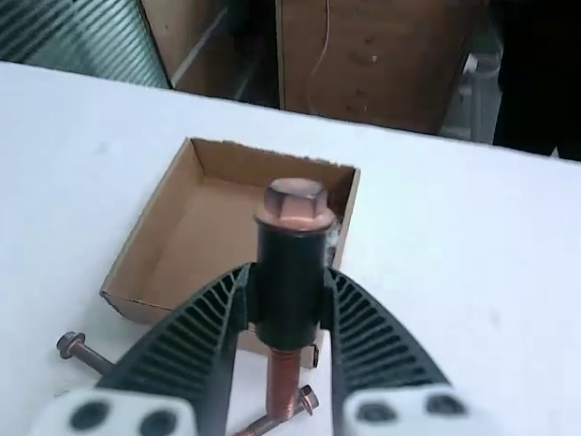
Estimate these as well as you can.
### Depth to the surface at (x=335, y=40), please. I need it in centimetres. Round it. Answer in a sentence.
In camera coordinates, the surface at (x=335, y=40) has a depth of 106 centimetres.

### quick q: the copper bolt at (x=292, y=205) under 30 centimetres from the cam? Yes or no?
Yes

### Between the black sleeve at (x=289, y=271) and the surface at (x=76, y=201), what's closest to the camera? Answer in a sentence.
Comparing how far the black sleeve at (x=289, y=271) and the surface at (x=76, y=201) are from the camera, the nearer is the black sleeve at (x=289, y=271).

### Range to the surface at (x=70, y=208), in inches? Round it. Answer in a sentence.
The surface at (x=70, y=208) sits 15 inches from the camera.

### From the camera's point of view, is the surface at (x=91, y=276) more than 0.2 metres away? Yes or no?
Yes

